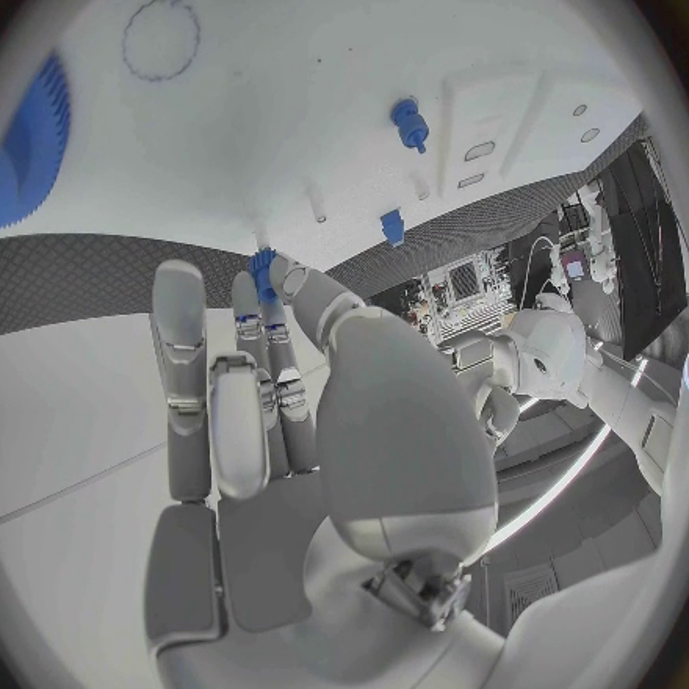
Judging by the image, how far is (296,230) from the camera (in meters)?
0.17

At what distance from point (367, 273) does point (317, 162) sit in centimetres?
30.2

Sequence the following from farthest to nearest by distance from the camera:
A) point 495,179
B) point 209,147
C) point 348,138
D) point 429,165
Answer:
point 495,179
point 429,165
point 348,138
point 209,147

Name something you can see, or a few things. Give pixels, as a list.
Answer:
- blue gear (19, 149)

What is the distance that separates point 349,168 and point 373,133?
0.03 metres

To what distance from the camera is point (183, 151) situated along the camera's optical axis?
0.191ft

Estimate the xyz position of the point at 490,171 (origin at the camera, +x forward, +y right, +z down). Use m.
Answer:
(0.142, 0.134, -0.124)

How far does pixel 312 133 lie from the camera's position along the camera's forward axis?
82 millimetres

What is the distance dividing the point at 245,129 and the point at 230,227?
70 millimetres

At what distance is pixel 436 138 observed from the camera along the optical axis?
0.335 ft

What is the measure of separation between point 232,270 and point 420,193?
18.1 cm

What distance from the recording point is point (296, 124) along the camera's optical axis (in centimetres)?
7.4

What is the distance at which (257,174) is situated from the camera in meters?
0.09

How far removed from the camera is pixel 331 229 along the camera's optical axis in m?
0.18

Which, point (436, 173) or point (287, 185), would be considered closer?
point (287, 185)

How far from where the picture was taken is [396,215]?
184 millimetres

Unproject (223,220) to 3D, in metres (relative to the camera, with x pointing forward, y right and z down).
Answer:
(0.112, -0.076, -0.065)

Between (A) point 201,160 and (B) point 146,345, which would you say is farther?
(B) point 146,345
